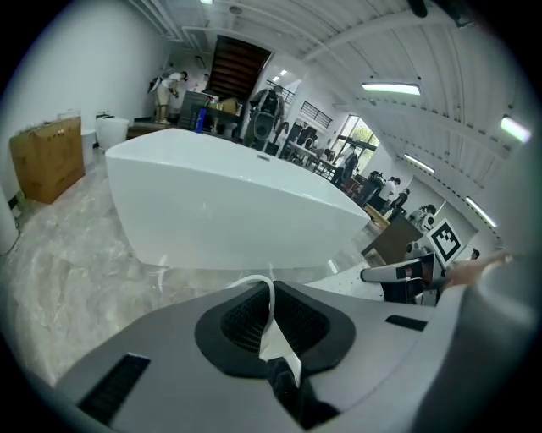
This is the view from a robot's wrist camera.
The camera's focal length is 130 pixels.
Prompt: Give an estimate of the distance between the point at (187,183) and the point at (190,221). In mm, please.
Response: 156

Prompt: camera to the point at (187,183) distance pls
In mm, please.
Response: 347

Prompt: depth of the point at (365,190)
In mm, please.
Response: 3754

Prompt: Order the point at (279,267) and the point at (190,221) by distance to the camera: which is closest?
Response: point at (190,221)

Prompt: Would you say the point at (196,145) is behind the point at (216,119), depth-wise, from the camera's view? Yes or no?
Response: No

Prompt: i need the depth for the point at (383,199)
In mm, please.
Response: 3585

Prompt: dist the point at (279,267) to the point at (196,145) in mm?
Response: 1049

